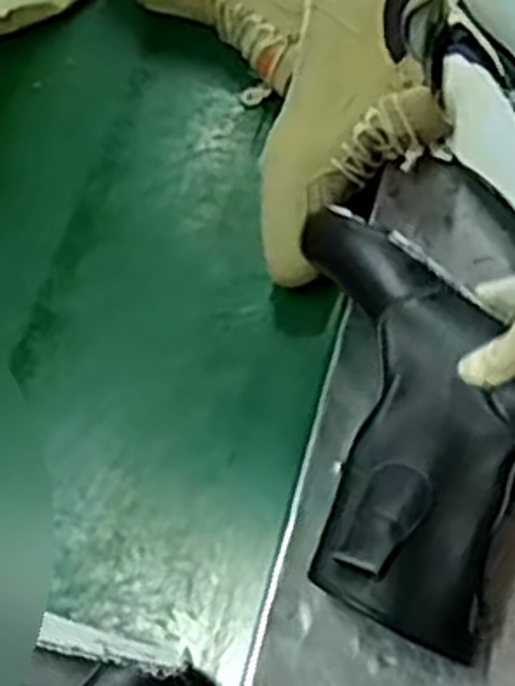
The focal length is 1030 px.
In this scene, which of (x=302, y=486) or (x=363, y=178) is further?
(x=363, y=178)

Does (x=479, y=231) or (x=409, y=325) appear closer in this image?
(x=409, y=325)

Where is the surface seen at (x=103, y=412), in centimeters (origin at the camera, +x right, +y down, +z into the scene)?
(-12.9, 5.9, 90.9)

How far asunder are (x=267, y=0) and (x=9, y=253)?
33.4 cm

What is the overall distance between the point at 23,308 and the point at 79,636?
31.8 centimetres

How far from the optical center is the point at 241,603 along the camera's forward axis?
2.725 ft

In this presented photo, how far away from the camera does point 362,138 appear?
86.8 cm

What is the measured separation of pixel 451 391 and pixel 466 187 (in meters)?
0.255

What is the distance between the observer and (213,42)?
41.02 inches

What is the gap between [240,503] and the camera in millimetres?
874

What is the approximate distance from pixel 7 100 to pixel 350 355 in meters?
0.432

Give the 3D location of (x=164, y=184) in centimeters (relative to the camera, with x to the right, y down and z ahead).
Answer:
(-8.7, -15.3, 99.9)

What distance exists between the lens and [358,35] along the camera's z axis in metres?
0.872

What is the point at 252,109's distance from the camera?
1.019m

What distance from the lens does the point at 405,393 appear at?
0.750 metres

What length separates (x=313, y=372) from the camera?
0.924m

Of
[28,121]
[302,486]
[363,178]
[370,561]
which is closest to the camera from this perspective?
[370,561]

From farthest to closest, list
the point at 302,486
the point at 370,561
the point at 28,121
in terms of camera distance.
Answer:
1. the point at 28,121
2. the point at 302,486
3. the point at 370,561

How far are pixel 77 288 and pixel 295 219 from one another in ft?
0.712

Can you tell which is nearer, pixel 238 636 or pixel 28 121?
pixel 238 636

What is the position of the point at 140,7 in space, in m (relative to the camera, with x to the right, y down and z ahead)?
(-0.117, -0.339, 1.048)

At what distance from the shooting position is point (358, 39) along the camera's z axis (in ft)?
2.857

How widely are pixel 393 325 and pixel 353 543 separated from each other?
0.162m
